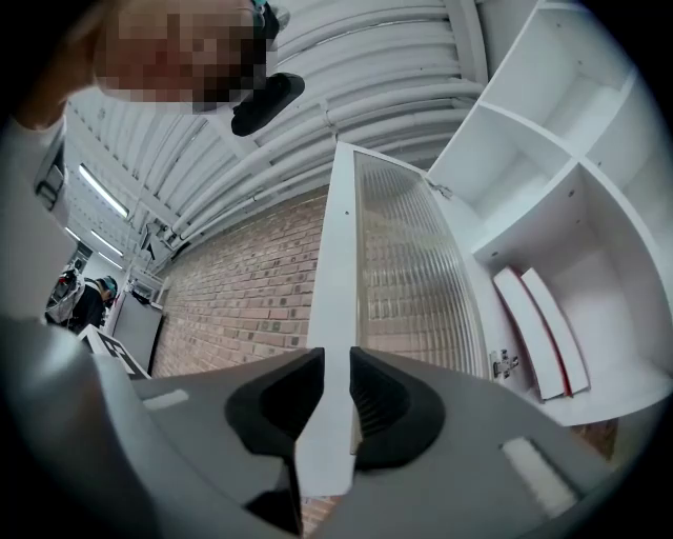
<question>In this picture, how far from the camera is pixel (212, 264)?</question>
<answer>129.2 cm.</answer>
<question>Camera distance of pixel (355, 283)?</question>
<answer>17.7 cm.</answer>
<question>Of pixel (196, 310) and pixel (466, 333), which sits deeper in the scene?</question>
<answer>Pixel (196, 310).</answer>
